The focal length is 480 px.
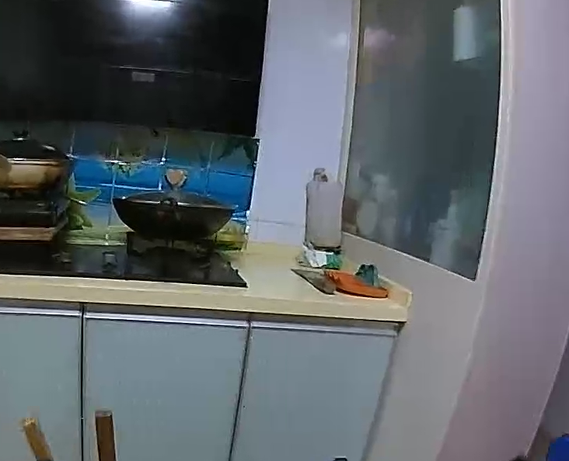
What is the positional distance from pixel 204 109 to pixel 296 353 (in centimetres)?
76.5

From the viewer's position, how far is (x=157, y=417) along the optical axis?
3.331 ft

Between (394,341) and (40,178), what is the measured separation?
0.969 m

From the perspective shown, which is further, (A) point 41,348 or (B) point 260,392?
(B) point 260,392

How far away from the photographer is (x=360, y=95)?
158.5 centimetres

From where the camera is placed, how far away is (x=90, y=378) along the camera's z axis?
0.959 metres

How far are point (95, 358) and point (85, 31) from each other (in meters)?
0.953

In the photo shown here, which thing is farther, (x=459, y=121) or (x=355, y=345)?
(x=355, y=345)

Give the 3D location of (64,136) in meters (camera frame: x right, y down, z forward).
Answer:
(-0.666, -0.327, 1.388)

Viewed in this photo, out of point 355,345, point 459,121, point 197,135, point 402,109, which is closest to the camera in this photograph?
point 459,121

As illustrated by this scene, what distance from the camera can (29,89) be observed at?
4.044 ft

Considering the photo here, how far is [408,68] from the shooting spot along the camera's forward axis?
4.207ft

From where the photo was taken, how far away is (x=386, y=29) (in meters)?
1.406

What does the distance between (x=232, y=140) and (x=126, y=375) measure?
0.855m

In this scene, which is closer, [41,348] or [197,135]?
[41,348]

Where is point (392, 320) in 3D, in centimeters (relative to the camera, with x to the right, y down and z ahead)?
(26.8, 20.9, 114.9)

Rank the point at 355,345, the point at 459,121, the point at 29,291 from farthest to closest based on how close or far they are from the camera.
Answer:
the point at 355,345 → the point at 459,121 → the point at 29,291

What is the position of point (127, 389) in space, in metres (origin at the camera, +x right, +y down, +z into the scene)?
(-0.350, 0.351, 0.988)

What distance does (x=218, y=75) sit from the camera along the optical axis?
1.398m

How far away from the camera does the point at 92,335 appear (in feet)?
3.117

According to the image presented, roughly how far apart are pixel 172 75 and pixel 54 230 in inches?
23.79

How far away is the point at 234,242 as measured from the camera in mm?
1583

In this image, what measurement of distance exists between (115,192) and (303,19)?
876 millimetres
